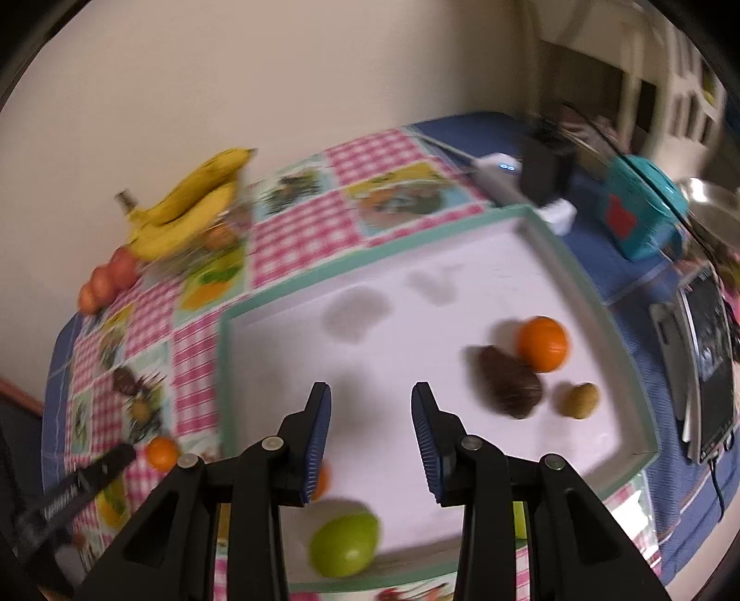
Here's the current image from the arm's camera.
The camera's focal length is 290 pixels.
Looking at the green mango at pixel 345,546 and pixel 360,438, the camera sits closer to the green mango at pixel 345,546.
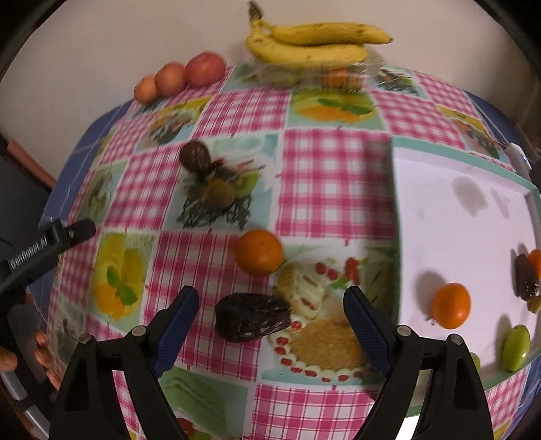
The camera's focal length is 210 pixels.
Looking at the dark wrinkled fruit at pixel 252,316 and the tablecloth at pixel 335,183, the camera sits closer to the dark wrinkled fruit.
